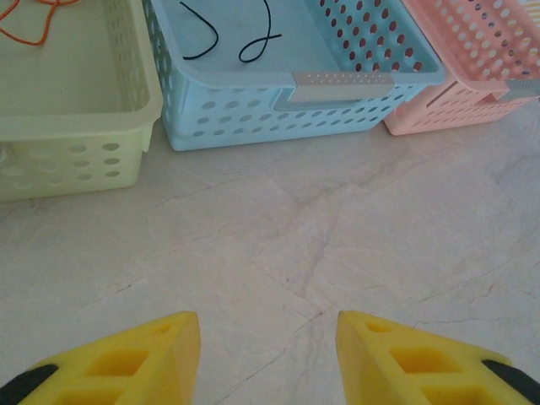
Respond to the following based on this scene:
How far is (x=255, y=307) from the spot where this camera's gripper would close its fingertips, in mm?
121

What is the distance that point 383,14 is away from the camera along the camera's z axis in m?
0.288

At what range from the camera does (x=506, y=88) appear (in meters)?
0.274

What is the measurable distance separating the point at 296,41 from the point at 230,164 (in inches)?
6.60

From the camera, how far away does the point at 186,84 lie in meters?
0.168

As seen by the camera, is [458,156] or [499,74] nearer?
[458,156]

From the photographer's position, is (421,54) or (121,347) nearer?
(121,347)

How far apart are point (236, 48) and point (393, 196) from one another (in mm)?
193

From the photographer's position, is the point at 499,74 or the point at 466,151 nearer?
the point at 466,151

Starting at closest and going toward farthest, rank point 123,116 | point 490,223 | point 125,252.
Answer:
point 123,116, point 125,252, point 490,223

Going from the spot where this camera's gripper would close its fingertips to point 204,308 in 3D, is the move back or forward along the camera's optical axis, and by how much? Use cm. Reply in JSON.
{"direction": "forward", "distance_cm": 10.6}

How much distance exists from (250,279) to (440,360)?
0.516ft

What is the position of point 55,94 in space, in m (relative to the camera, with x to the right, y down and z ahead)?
(-0.140, -0.073, 0.219)

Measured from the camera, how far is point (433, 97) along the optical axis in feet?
0.899

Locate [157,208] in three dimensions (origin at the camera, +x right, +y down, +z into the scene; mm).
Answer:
(-70, 3, 214)

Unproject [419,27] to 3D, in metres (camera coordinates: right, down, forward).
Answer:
(0.125, -0.142, 0.265)

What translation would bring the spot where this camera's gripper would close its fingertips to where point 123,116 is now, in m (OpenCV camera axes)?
(-0.061, -0.072, 0.047)

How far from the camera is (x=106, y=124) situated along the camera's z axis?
0.136m

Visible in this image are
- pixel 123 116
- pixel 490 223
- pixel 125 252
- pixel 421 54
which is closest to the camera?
pixel 123 116

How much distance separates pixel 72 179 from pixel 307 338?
0.170 m

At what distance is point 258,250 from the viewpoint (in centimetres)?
22.7

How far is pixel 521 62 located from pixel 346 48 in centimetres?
22.3

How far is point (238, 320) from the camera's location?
0.203 meters

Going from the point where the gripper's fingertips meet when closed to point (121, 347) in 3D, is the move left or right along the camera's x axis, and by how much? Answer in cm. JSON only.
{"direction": "left", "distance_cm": 3.2}

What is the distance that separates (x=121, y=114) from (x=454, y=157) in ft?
1.107

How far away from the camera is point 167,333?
0.076 m

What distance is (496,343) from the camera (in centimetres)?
26.5
